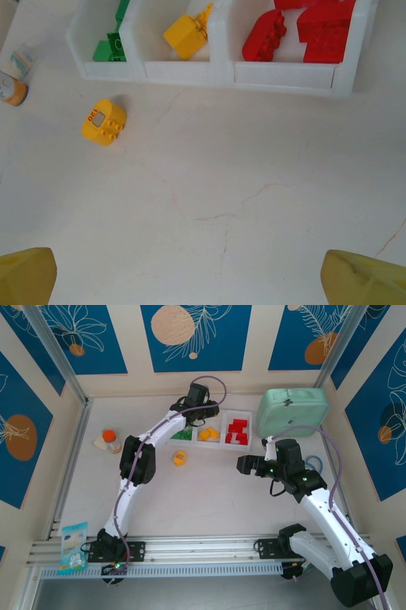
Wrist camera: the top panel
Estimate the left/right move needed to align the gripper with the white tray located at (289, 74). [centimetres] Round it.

right 9 cm

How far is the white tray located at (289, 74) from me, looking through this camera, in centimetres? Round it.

24 cm

